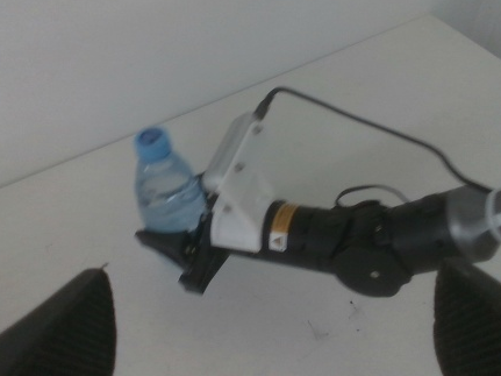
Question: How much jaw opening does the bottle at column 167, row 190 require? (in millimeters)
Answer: 52

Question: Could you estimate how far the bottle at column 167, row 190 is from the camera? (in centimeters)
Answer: 45.5

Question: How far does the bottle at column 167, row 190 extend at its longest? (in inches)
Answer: 3.9

